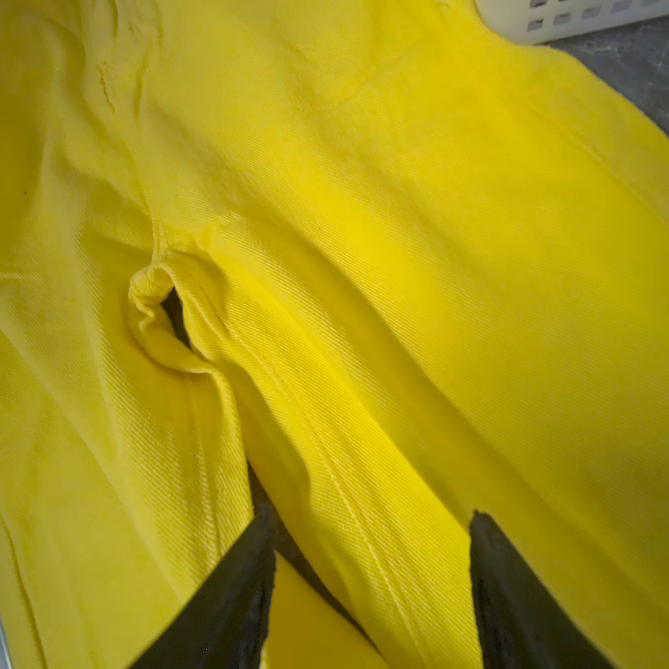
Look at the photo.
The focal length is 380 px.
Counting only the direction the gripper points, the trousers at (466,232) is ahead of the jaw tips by 4.0 in.
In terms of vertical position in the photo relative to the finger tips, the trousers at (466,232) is further up.
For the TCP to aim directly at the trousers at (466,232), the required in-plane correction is 1.7 in to the right and 1.9 in up.
